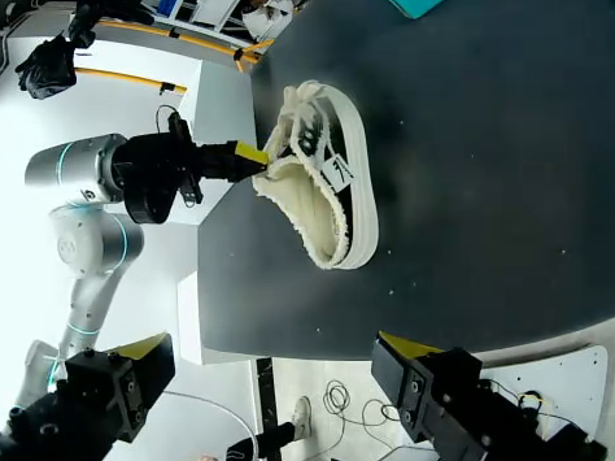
What's the 3D distance point (284, 307) to point (120, 312)? -> 4.4 feet
What's the 3D distance point (293, 438) to point (417, 62)? -> 5.4 feet
What's the 3D distance point (288, 181) to point (155, 124)? -> 6.0 feet
